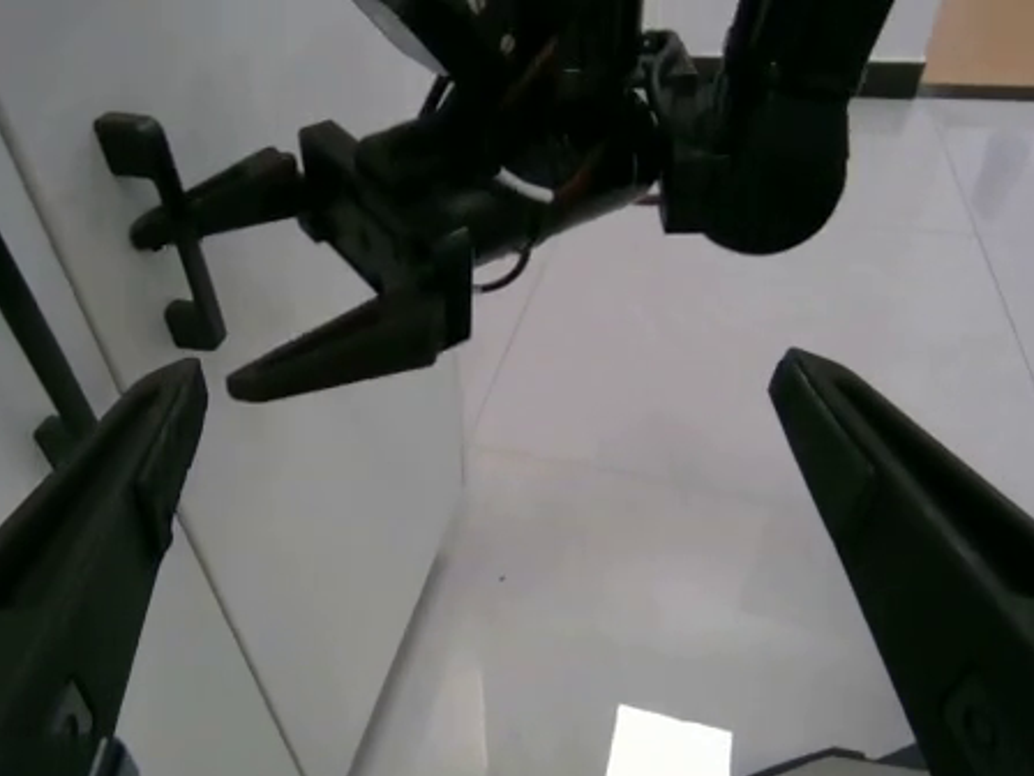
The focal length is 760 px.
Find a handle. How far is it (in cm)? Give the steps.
Position in the image: (245, 197)
Edges: (133, 240), (302, 185)
Span in pixels = sqrt((302 - 133)^2 + (240 - 185)^2) = 178 px
Actual span ≈ 7.5 cm
Depth = focal length * actual span / span in pixels = 760 * 7.5 / 178 = 32.0 cm
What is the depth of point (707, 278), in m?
1.31
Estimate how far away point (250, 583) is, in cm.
46.2
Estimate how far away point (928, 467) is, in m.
0.10
